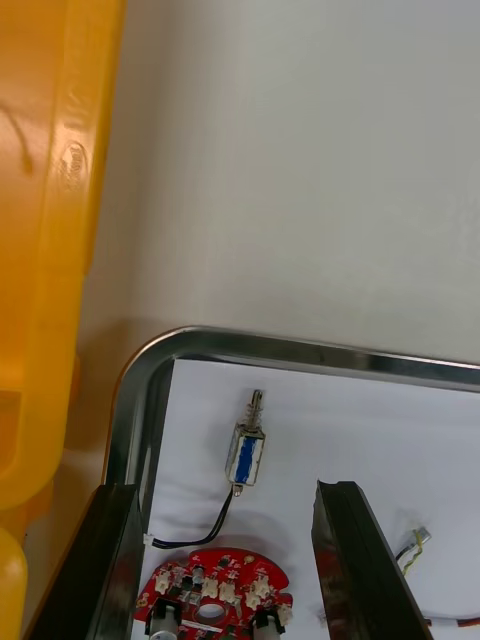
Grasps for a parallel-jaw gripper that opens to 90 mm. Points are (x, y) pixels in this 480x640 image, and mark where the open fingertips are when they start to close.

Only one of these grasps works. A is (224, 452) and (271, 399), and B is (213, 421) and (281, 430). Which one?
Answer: B

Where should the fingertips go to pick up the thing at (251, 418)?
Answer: [[212, 436], [276, 445]]

